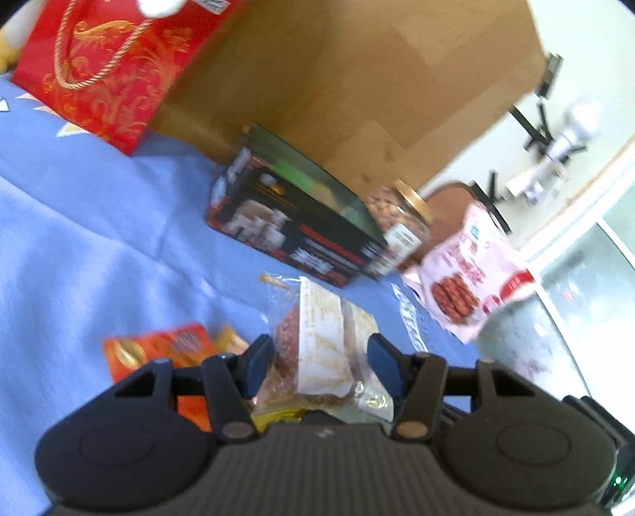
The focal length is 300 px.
pixel 478,216 depth (from camera): 20.2 inches.
estimated depth of pixel 218,378: 3.2 inches.
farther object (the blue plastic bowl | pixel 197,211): Not in frame.
can see the pink pouch: Yes.
